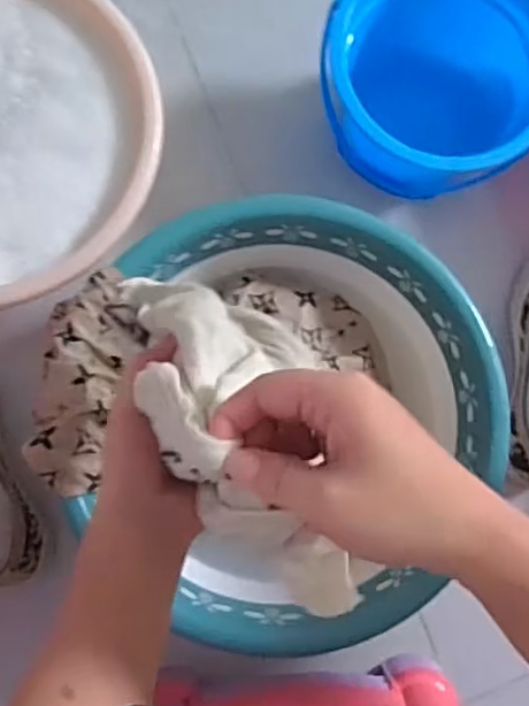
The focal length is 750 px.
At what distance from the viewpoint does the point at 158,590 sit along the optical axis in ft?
1.281

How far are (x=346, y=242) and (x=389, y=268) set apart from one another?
0.145ft

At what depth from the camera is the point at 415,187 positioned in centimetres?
70.8

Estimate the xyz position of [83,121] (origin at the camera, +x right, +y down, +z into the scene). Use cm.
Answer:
(-16.2, -21.0, 68.7)

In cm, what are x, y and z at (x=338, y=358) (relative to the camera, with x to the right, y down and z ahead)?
(6.8, 0.4, 67.6)

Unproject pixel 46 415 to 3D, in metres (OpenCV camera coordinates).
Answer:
(-0.170, 0.049, 0.599)

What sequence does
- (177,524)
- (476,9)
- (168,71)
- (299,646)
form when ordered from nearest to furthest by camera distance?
1. (177,524)
2. (299,646)
3. (476,9)
4. (168,71)

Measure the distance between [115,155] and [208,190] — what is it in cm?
11.8

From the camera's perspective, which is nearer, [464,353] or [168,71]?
[464,353]

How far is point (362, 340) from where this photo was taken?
0.691m

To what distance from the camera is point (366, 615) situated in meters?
0.615

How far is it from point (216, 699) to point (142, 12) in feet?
2.241

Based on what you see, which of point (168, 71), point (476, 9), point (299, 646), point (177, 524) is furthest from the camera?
point (168, 71)

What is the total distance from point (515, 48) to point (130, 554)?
572mm

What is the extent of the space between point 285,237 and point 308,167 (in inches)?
5.89

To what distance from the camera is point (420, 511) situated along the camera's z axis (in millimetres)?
275

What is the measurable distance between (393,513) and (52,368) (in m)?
0.398

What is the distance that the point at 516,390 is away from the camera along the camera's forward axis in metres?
0.724

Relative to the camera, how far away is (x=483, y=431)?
2.079ft

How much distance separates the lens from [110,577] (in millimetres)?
376

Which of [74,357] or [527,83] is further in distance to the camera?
[527,83]

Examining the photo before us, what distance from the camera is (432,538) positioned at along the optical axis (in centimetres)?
27.3
